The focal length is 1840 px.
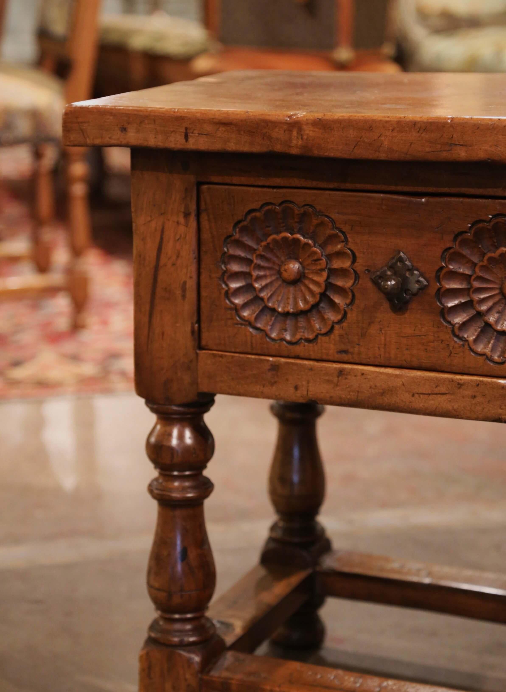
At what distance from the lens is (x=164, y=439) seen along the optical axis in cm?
200

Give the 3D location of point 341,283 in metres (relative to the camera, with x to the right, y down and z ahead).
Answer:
(0.09, -0.06, 1.80)

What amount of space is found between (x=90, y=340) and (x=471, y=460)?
1999 mm

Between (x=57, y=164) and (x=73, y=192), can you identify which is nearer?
(x=73, y=192)

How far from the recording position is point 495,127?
1.60 meters

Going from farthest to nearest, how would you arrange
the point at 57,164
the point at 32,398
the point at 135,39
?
the point at 57,164 → the point at 135,39 → the point at 32,398

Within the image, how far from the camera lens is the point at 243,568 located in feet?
10.8

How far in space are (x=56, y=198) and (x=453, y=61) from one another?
16.9 feet

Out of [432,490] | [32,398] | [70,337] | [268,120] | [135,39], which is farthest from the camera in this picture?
[135,39]

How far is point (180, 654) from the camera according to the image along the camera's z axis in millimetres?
2091

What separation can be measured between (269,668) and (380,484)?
6.16 ft

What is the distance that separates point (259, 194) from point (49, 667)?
115 centimetres

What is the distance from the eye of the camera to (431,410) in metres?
1.79

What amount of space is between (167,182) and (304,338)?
22 centimetres

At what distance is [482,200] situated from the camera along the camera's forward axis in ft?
5.53

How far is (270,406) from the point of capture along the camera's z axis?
279 cm

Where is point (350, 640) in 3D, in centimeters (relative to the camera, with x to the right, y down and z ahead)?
(15, 47, 290)

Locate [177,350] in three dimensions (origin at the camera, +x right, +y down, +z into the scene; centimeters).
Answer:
(-8, 0, 195)

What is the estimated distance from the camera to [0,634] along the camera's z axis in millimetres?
2914

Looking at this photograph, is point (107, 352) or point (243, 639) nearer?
point (243, 639)

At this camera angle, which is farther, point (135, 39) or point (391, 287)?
point (135, 39)

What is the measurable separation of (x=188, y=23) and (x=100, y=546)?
264 inches

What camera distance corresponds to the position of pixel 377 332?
1798 millimetres
